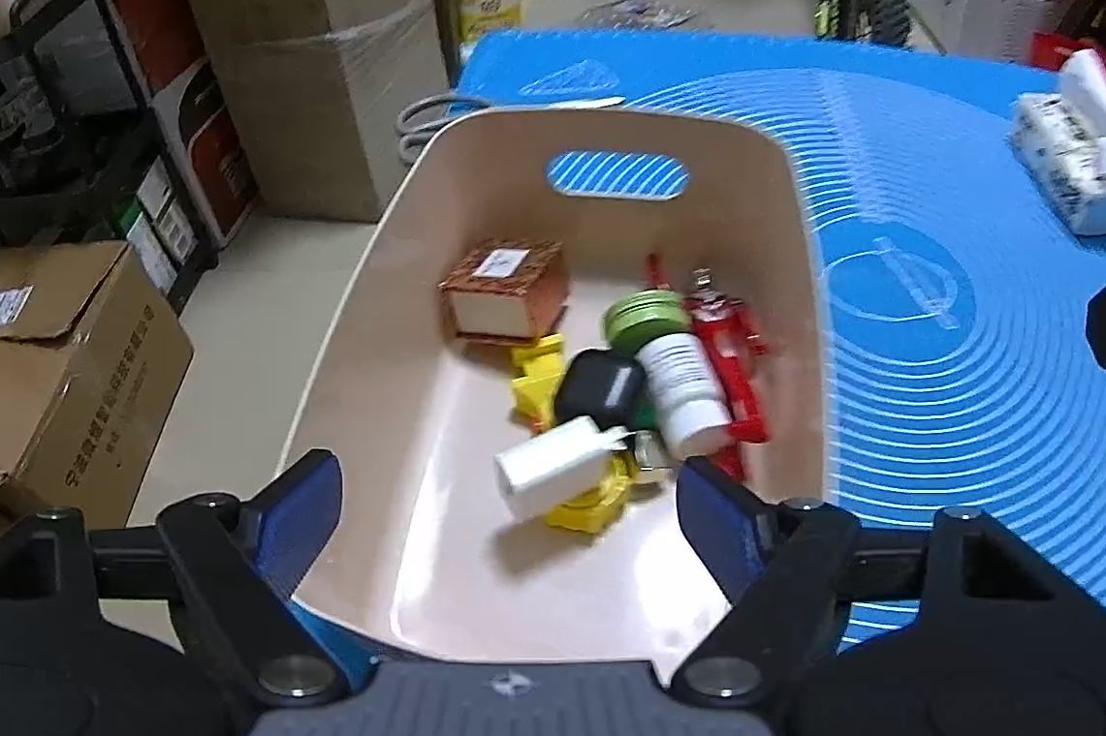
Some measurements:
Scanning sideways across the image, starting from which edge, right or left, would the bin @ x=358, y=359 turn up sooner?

left

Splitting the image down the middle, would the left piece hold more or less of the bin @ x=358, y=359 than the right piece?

more

